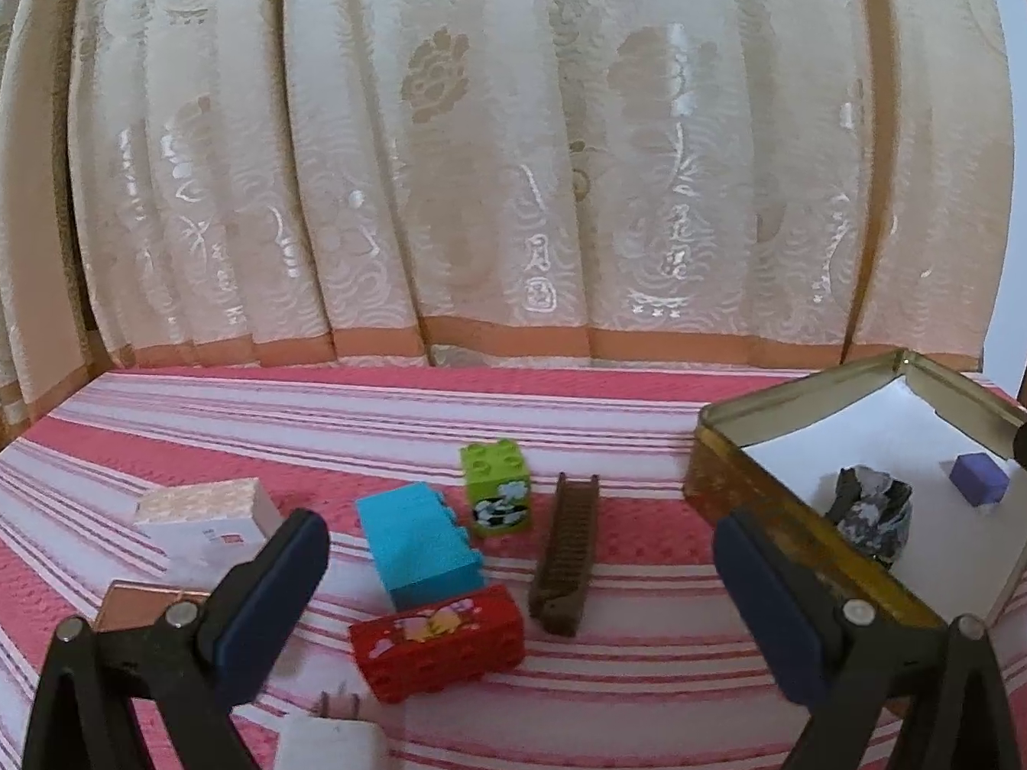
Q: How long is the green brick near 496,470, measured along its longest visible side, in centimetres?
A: 4.7 cm
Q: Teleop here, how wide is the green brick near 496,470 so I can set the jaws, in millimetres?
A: 31 mm
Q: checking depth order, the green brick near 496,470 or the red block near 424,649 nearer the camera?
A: the red block
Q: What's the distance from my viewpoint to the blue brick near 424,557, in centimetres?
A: 18.1 cm
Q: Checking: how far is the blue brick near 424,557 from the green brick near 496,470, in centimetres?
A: 5.9 cm
